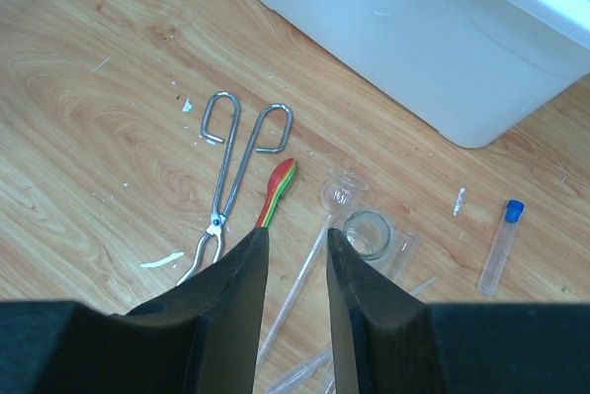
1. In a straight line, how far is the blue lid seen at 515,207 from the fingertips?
~9.6 inches
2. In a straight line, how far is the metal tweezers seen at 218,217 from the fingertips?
~7.0 inches
